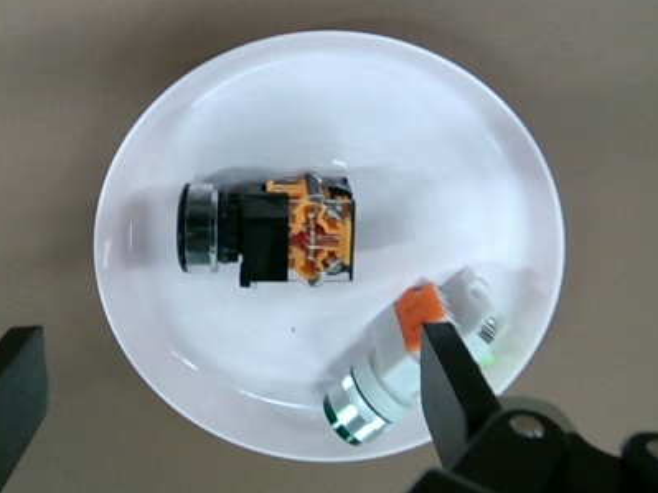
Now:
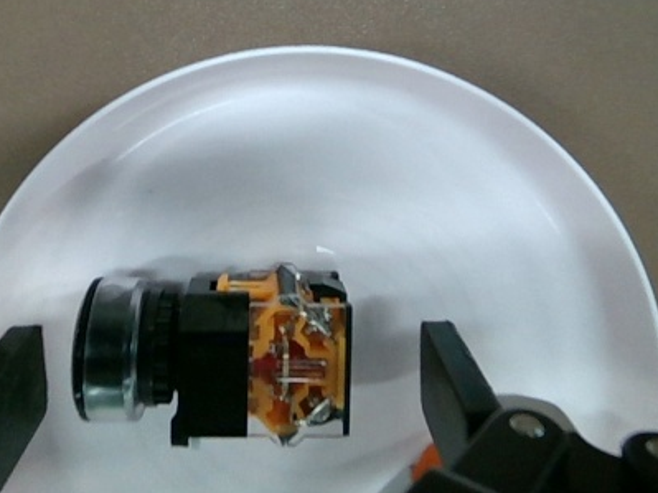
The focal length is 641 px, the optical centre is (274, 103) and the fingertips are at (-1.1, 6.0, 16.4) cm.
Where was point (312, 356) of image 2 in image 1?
[329, 233]
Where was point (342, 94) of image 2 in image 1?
[350, 57]
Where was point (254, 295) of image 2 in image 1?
[291, 195]
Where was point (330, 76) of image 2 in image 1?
[342, 47]
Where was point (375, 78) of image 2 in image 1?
[373, 48]
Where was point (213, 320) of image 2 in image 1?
[265, 211]
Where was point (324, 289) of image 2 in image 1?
[337, 190]
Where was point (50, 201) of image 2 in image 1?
[150, 134]
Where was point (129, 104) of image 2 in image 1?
[203, 71]
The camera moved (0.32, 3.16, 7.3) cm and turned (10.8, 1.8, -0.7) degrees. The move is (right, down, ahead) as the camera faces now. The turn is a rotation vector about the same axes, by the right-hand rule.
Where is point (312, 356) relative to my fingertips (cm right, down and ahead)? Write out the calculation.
Match in image 1: (329, 233)
Lens distortion: small, but there's too little parallax to triangulate reliably
Depth by eye ~ 15.4 cm
Right of the camera = (x - centre x) * depth / focal length = (312 - 274) * 15.4 / 641 = 0.9 cm
Down from the camera = (y - centre y) * depth / focal length = (356 - 103) * 15.4 / 641 = 6.1 cm
Offset = (right, down, depth) - fingertips = (0.9, 6.1, 15.4) - (-1.1, 6.0, 16.4) = (2.0, 0.1, -1.0) cm
Would the fingertips close on that exact spot? maybe
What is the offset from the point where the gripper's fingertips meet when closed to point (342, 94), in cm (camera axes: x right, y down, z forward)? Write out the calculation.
Match in image 1: (350, 57)
Lens distortion: small
Without the rotation = (350, 57) rotated by (-10.8, -1.8, 0.7) degrees = (330, 179)
Disparity in y = 179 - 94 = 85 px
Pixels from centre = 179 - 103 = 76 px
Depth = (focal length * move down - pixels from centre * move ahead) / disparity = (641 * 3.16 - 76 * 7.3) / 85 = (2025.56 - 554.8) / 85 = 1470.76 / 85 = 17.3 cm
Right of the camera = (x - centre x) * depth / focal length = (342 - 274) * 17.3 / 641 = 1.8 cm
Down from the camera = (y - centre y) * depth / focal length = (94 - 103) * 17.3 / 641 = -0.2 cm
Offset = (right, down, depth) - fingertips = (1.8, -0.2, 17.3) - (-1.1, 6.0, 16.4) = (2.9, -6.2, 0.9) cm
Would the fingertips close on that exact spot? no
